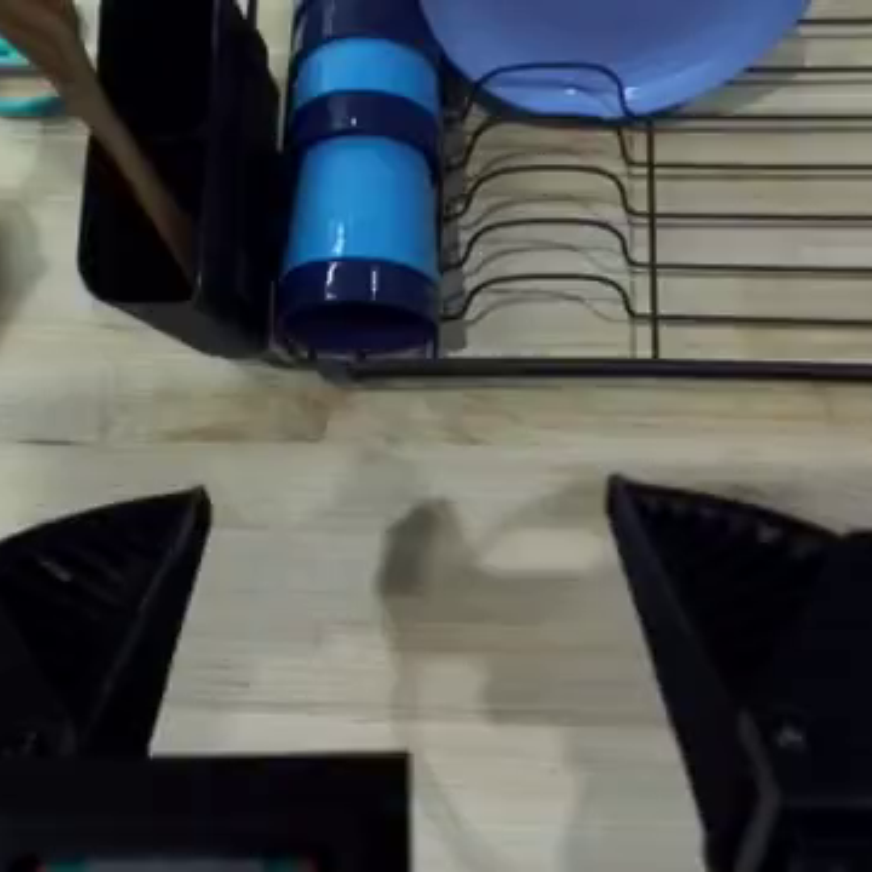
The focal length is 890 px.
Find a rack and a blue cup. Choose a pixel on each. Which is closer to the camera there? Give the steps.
Rack: pixel (807, 231), depth ≈ 45.5 cm
Blue cup: pixel (362, 257), depth ≈ 37.7 cm
Comparison: 37.7 < 45.5
Closer to the camera: blue cup
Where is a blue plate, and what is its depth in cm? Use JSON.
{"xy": [679, 47], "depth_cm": 43.3}
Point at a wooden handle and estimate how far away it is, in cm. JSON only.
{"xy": [37, 44], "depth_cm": 32.5}
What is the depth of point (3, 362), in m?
0.489
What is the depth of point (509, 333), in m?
0.461
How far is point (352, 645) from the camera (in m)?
0.441
